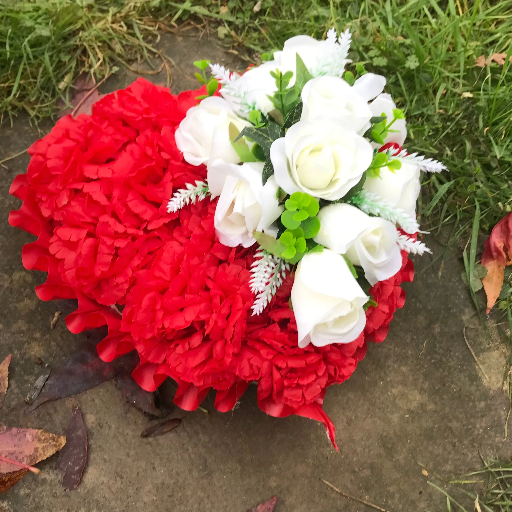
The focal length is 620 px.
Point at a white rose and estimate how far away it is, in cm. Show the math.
Pixel: (320, 158)
Edges: (271, 161), (372, 156)
Apparent size = √((372 − 271)² + (161 − 156)²) = 101 px
Actual size ≈ 6.6 cm
Depth = focal length × actual size ÷ apparent size = 620 × 6.6 ÷ 101 = 40.5 cm
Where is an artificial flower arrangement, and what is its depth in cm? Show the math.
Pixel: (234, 226)
Edges: (22, 253), (443, 167)
Apparent size = √((443 − 22)² + (253 − 167)²) = 430 px
Actual size ≈ 31.1 cm
Depth = focal length × actual size ÷ apparent size = 620 × 31.1 ÷ 430 = 44.8 cm
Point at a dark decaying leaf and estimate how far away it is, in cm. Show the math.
Pixel: (82, 374)
Edges: (28, 409), (135, 353)
Apparent size = √((135 − 28)² + (409 − 353)²) = 121 px
Actual size ≈ 10.8 cm
Depth = focal length × actual size ÷ apparent size = 620 × 10.8 ÷ 121 = 55.3 cm
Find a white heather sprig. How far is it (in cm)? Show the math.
Pixel: (383, 210)
Edges: (354, 195), (419, 228)
Apparent size = √((419 − 354)² + (228 − 195)²) = 73 px
Actual size ≈ 4.9 cm
Depth = focal length × actual size ÷ apparent size = 620 × 4.9 ÷ 73 = 41.6 cm
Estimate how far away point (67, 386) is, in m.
0.554
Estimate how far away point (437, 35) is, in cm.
61.3
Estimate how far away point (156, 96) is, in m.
0.496
